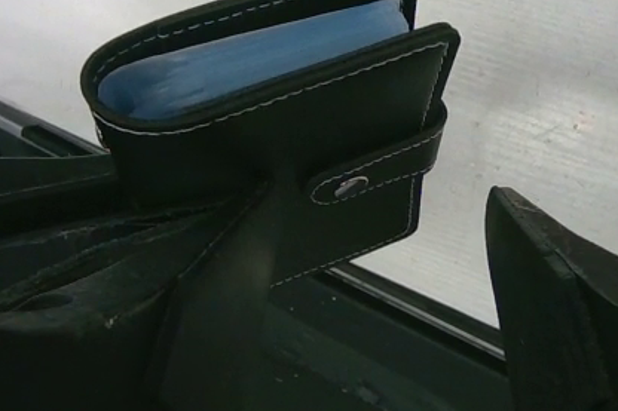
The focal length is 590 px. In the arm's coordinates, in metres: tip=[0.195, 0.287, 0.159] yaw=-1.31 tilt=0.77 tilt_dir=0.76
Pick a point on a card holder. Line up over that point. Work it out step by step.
Card holder: pixel (343, 126)
Going straight down, the gripper lands at: (406, 177)
Offset right in the image ≈ -0.003 m
Offset up in the image ≈ 0.019 m
Image right, in the arm's axes = (cos(yaw), sin(yaw)) = (cos(-1.31), sin(-1.31)) = (0.258, -0.966)
Image up, in the arm's axes = (-sin(yaw), cos(yaw)) = (0.966, 0.258)
Move = offset right × image right + offset up × image up = -0.003 × (0.258, -0.966) + 0.019 × (0.966, 0.258) = (0.018, 0.008) m
Target = tip + move = (0.195, 0.287) + (0.018, 0.008) = (0.213, 0.295) m
Distance to move = √(0.018² + 0.008²) = 0.01970 m
Already lined up (within 0.02 m)? 0.01970 < 0.02, so yes
